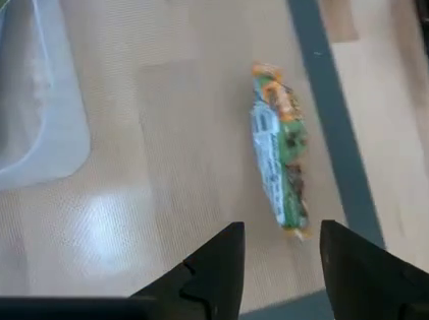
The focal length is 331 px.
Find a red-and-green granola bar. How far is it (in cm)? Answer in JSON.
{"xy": [281, 161], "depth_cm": 23.3}
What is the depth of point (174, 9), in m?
0.26
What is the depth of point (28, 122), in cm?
23.4
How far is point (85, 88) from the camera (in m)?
0.24
